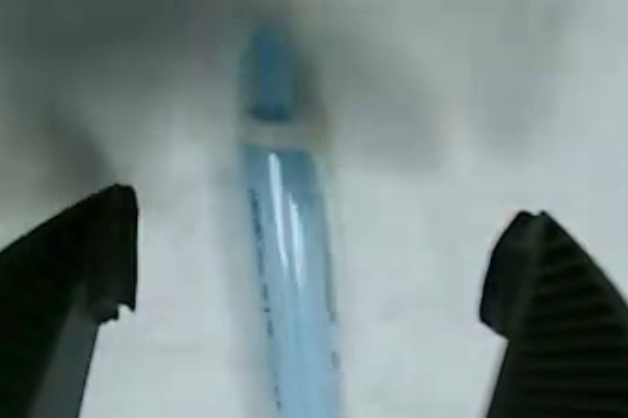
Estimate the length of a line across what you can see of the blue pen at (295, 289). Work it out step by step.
Actual size: about 1.3 cm
Edges: (261, 292), (332, 286)
Size in the image = sqrt((332 - 261)^2 + (292 - 286)^2) = 71 px
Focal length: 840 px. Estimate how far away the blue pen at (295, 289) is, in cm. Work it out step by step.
Distance = focal length * actual size / size in the image = 840 * 1.3 / 71 = 15.4 cm
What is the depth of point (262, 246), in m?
0.151
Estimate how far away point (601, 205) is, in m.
0.159
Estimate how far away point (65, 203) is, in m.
0.143
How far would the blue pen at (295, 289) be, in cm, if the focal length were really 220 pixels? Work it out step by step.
Distance = focal length * actual size / size in the image = 220 * 1.3 / 71 = 4.0 cm
